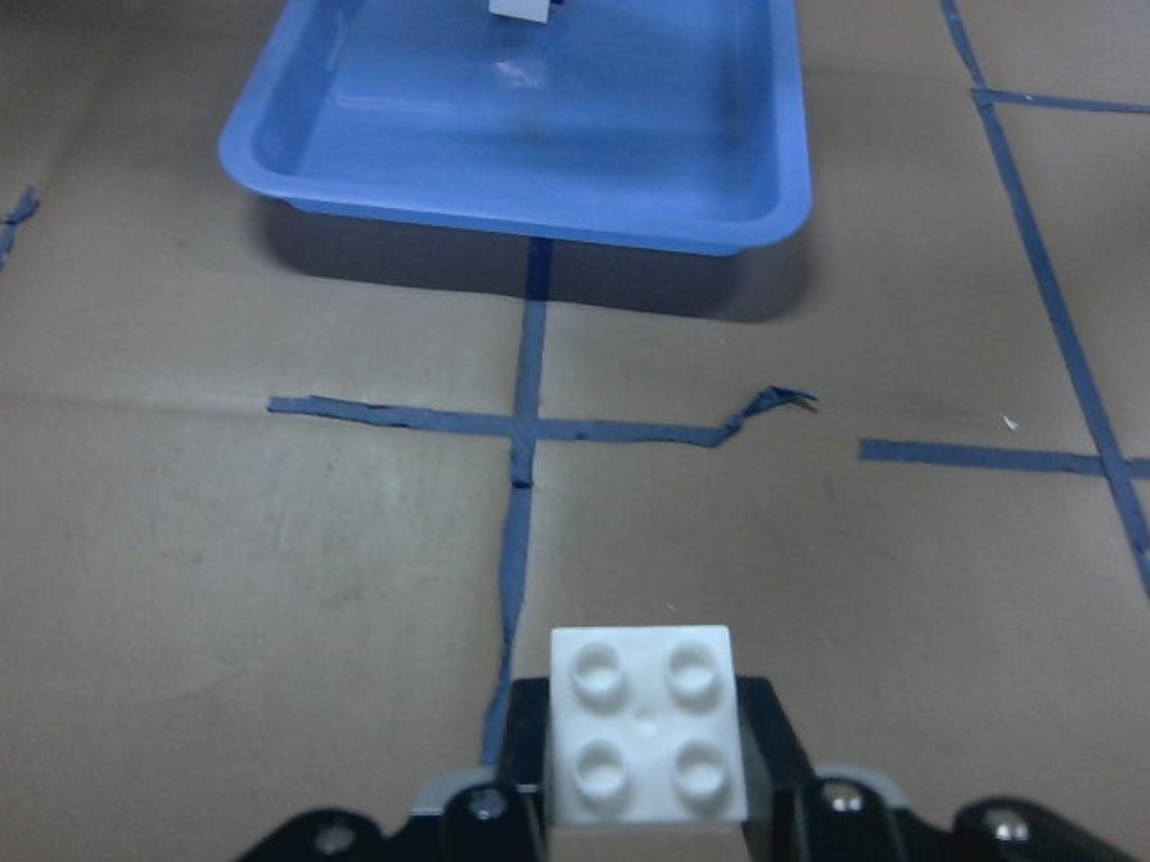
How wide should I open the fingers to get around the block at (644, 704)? about 3.1 centimetres
